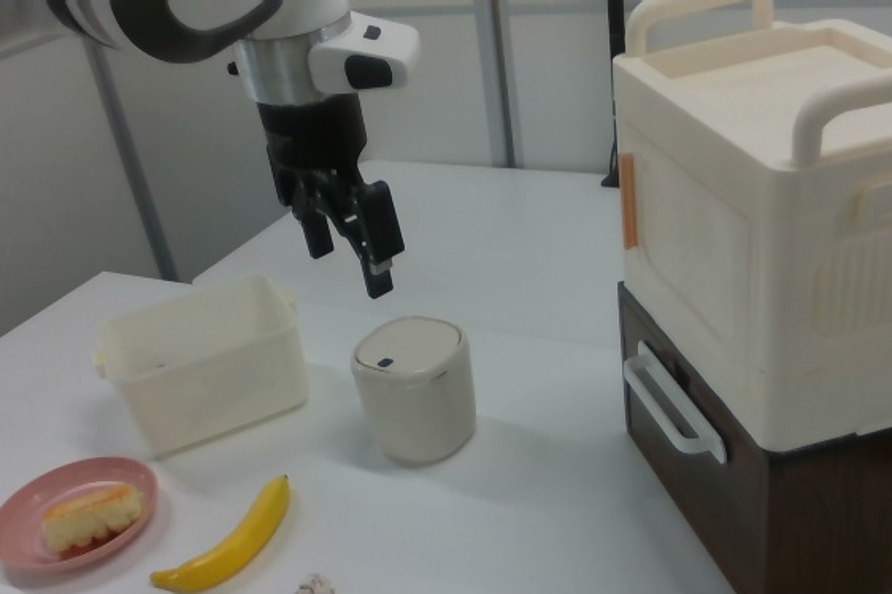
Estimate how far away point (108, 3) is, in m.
0.57
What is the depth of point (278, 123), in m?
0.70
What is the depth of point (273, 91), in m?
0.68
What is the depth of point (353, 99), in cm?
71.0
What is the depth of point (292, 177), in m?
0.81
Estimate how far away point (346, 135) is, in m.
0.71
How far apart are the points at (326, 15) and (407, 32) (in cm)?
6.5
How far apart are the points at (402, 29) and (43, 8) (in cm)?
23.9
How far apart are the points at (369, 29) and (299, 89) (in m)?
0.07
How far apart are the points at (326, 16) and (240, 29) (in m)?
0.07
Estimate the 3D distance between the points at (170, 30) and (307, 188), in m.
0.20
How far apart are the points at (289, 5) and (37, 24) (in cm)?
16.7
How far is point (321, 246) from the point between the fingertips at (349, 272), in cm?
4.4
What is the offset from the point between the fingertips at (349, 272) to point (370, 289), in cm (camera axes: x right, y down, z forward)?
2.2, 1.9, -4.2
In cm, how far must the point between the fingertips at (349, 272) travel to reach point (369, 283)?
5.3
